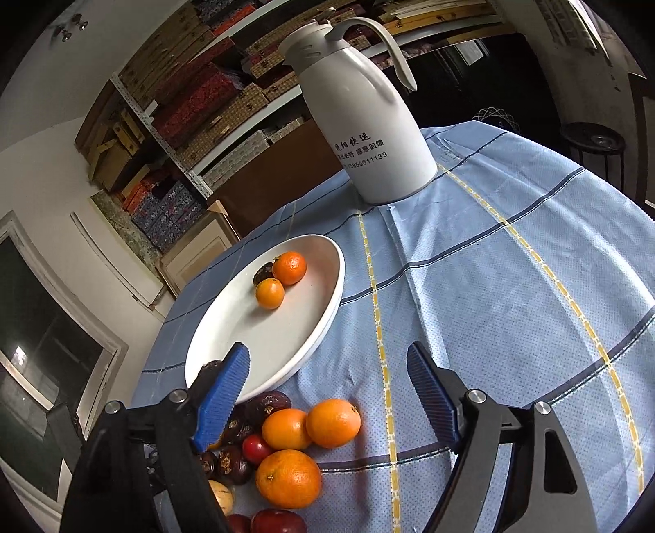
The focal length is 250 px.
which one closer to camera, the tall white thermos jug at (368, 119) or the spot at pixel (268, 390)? the spot at pixel (268, 390)
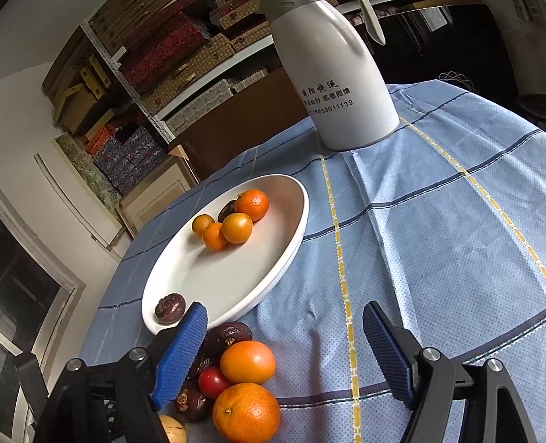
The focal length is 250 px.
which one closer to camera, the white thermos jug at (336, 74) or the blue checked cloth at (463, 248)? the blue checked cloth
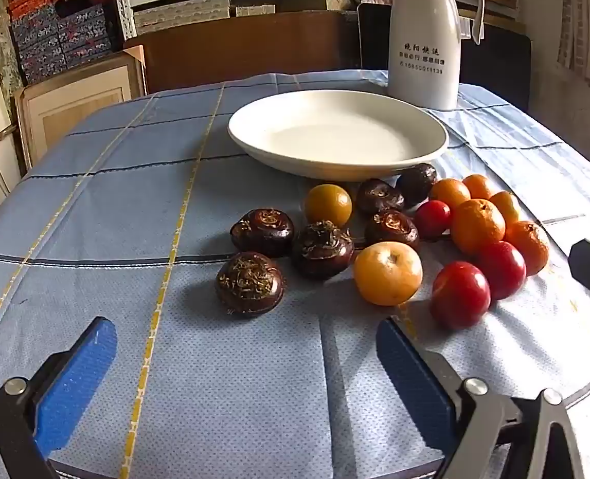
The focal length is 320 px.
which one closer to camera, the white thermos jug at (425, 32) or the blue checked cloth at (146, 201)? the blue checked cloth
